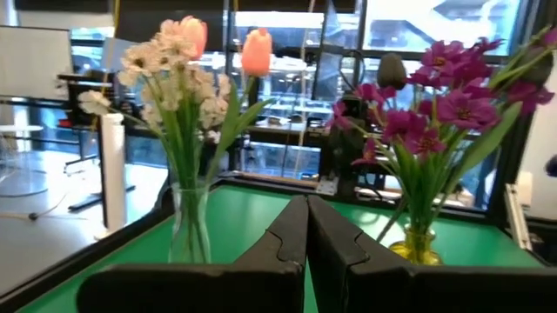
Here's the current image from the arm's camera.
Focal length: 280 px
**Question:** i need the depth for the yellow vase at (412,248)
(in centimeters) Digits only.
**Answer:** 30.9

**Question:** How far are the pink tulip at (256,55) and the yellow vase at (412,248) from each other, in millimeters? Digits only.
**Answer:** 271

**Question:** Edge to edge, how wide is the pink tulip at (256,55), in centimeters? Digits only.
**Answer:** 3.0

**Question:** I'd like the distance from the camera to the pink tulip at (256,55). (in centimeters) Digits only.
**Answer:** 30.1

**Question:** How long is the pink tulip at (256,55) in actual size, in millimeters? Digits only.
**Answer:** 47

